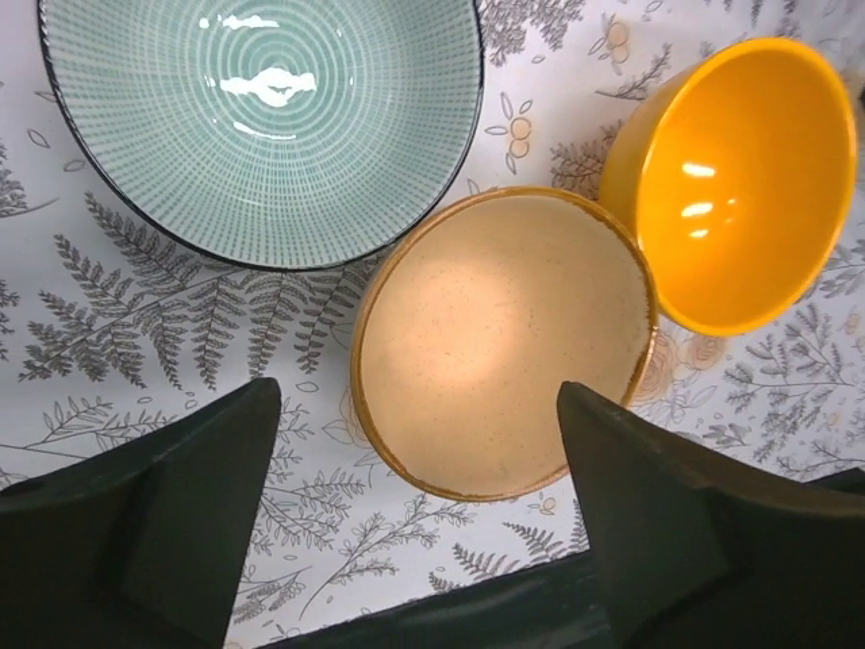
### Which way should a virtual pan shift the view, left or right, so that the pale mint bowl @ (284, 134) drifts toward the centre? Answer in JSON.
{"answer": "left"}

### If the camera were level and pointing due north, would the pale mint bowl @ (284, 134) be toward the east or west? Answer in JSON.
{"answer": "west"}

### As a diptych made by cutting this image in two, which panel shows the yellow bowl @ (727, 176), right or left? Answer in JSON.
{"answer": "right"}

